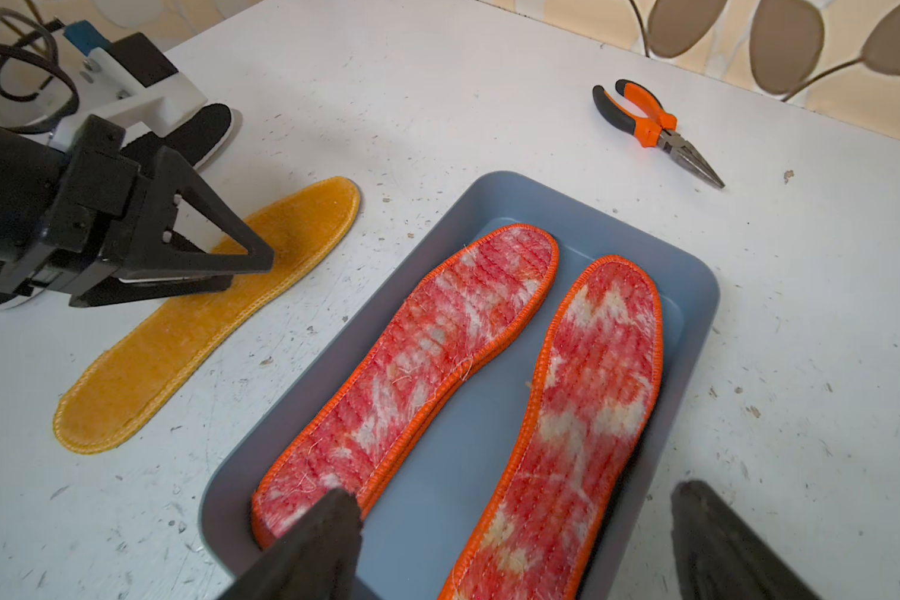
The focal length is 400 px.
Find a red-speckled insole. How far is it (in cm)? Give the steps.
Location: (470, 308)
Opposite edges: (366, 356), (434, 415)
Size in the image = sqrt((434 - 366)^2 + (415 - 356)^2) = 90 px
Real size ≈ 5.7 cm
Depth = focal length * real size / size in the image = 400 * 5.7 / 90 = 25.3 cm
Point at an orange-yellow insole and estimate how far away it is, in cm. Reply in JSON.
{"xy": [129, 382], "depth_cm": 25.7}
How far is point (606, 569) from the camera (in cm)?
19.3
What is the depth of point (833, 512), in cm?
22.6
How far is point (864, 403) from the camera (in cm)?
25.9
